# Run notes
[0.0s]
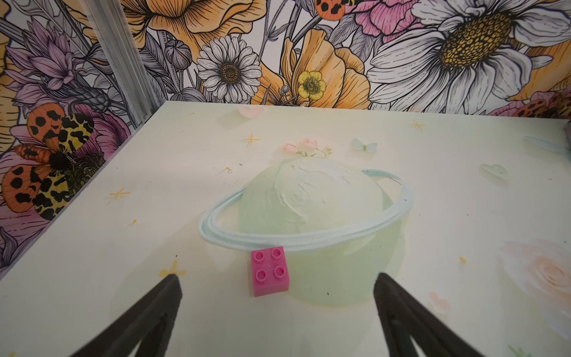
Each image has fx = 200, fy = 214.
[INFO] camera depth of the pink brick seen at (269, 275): 17.1 cm
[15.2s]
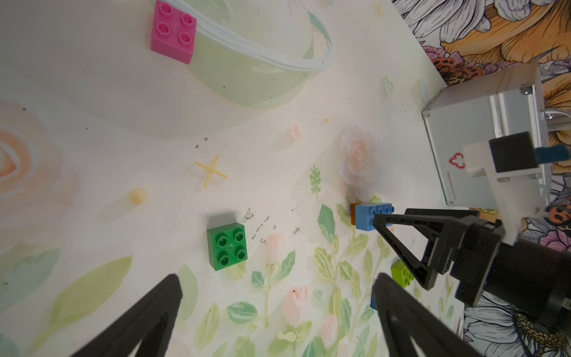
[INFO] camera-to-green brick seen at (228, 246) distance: 18.4 cm
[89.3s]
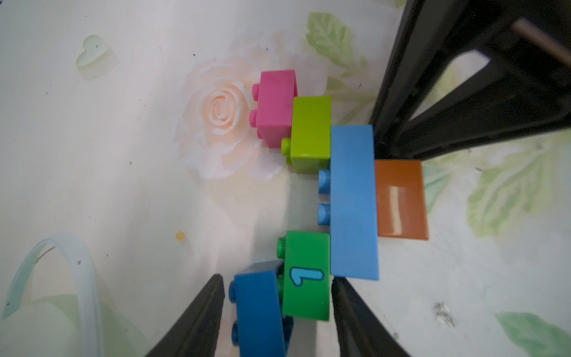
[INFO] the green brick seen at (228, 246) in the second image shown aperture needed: 3.4 cm
